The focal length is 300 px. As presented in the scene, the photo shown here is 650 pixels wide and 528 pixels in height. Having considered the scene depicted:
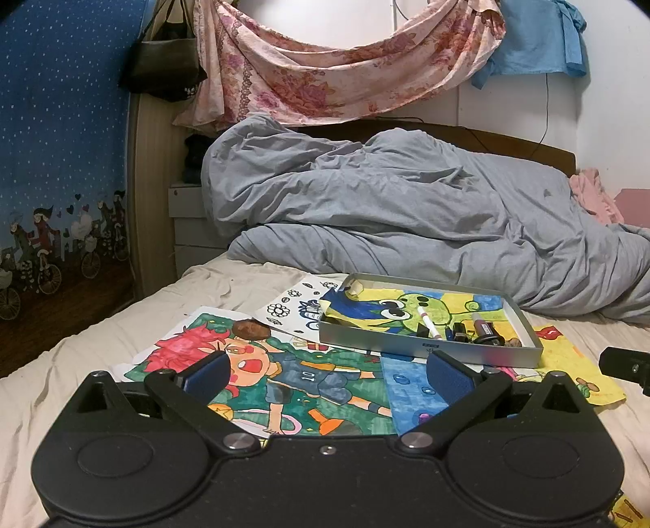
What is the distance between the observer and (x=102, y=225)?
0.82 metres

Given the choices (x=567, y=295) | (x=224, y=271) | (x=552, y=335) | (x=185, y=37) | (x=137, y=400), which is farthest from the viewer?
(x=185, y=37)

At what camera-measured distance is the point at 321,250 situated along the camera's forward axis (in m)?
0.74

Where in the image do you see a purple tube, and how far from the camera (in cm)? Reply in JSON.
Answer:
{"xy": [479, 327], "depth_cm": 45.9}

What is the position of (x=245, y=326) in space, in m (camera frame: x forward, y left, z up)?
(0.479, 0.137, -0.075)

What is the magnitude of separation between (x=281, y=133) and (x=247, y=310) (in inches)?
25.61

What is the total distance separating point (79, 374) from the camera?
28.7cm

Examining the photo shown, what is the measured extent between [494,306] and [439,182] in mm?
353

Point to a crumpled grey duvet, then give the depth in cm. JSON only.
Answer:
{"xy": [406, 203], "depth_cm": 68.7}

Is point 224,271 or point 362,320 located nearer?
point 362,320

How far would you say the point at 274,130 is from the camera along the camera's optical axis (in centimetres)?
89.6

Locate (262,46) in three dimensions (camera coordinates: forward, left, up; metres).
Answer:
(1.030, 0.299, 1.032)

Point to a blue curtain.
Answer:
(61, 163)

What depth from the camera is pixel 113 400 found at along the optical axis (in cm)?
6.5

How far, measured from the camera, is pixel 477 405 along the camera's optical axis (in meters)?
0.07

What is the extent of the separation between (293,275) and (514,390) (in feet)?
2.17

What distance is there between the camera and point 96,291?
822 millimetres

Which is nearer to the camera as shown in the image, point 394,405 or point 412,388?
point 394,405

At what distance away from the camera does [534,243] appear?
615mm

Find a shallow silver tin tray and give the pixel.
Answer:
(431, 350)

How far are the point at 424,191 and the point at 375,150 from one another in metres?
0.28

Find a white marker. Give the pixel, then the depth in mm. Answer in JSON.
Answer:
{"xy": [427, 323], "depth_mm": 494}
